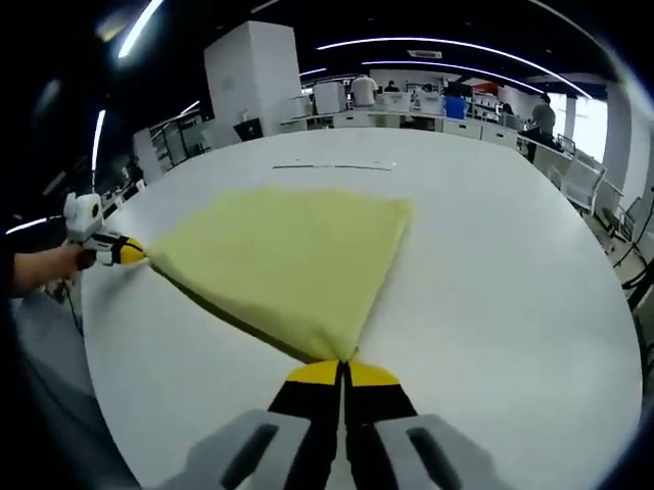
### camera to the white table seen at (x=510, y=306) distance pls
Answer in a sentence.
It's about 13.4 cm away.

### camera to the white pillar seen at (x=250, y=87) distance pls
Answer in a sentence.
It's about 193.3 cm away.

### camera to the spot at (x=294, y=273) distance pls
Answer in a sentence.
It's about 18.0 cm away.

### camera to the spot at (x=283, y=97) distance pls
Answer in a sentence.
It's about 234.7 cm away.

